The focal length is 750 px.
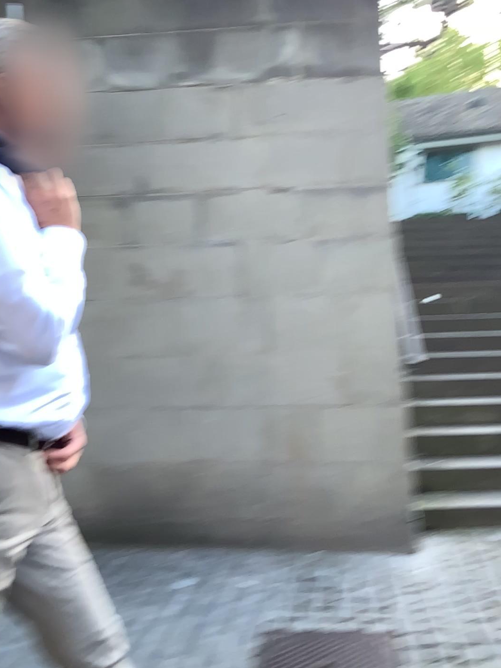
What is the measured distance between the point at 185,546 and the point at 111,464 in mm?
592

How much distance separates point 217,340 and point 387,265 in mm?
976

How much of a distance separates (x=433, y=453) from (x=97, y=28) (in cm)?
322

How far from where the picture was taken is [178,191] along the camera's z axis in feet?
13.3

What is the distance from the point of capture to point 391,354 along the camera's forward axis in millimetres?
3873

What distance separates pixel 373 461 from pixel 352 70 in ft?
6.71

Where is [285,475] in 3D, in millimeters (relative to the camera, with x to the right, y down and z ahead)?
(181, 737, 3949)

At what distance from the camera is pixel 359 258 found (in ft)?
12.8

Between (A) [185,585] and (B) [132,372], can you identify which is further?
(B) [132,372]

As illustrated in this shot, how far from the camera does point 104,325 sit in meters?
4.13

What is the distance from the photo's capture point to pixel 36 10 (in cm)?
418

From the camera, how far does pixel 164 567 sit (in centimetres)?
365

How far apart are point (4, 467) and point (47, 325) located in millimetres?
277

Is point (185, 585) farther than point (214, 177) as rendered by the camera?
No

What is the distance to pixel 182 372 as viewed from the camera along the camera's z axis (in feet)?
13.3

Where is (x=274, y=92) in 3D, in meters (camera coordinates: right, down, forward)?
(0.13, -1.28, 3.97)

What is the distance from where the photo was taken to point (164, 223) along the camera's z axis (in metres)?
4.07

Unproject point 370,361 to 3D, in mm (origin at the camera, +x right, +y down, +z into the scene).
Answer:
(620, 143, 3886)

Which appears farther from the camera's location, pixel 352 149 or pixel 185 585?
pixel 352 149

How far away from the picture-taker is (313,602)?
10.6 ft

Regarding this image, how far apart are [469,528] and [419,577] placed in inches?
30.6
